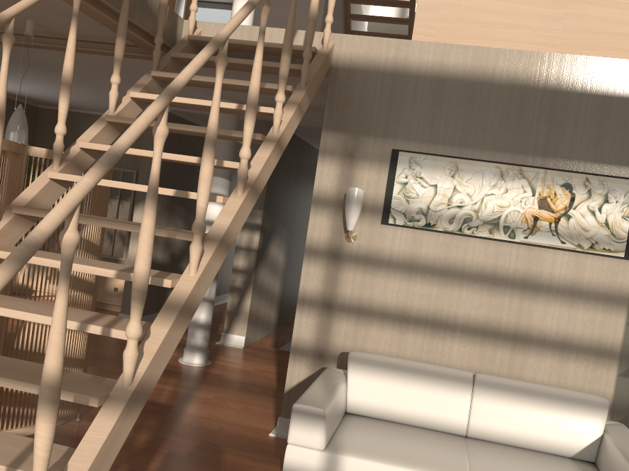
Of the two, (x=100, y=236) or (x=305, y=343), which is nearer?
(x=100, y=236)

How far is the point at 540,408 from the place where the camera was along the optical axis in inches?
135

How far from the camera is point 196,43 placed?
421cm

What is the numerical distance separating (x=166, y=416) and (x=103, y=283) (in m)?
3.64

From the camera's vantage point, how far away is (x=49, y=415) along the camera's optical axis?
1613 millimetres

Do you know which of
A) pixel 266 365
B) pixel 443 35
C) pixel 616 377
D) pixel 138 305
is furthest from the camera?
pixel 266 365

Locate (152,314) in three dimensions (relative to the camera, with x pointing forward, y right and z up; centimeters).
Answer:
(712, -183, -90)

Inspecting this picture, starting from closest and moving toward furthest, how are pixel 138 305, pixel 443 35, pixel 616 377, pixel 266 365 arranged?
pixel 138 305 < pixel 616 377 < pixel 443 35 < pixel 266 365

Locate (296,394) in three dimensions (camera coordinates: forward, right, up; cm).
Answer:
(420, -12, -106)

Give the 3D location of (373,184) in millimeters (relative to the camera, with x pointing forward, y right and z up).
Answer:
(4090, 383, 332)

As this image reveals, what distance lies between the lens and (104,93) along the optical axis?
638 cm

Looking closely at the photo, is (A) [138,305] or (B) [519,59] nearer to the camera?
(A) [138,305]

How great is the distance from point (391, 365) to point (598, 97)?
2.05 meters

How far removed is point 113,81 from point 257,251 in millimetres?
3394

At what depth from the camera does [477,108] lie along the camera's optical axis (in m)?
3.95

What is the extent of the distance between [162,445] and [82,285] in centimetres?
107

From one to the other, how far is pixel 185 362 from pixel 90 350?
0.85m

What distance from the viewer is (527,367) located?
3896 millimetres

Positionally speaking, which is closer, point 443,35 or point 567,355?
point 567,355

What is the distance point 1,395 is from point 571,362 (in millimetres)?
3717

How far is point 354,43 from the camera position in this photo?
13.5 ft

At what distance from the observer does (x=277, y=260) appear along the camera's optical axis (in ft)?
24.5

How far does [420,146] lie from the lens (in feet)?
13.2
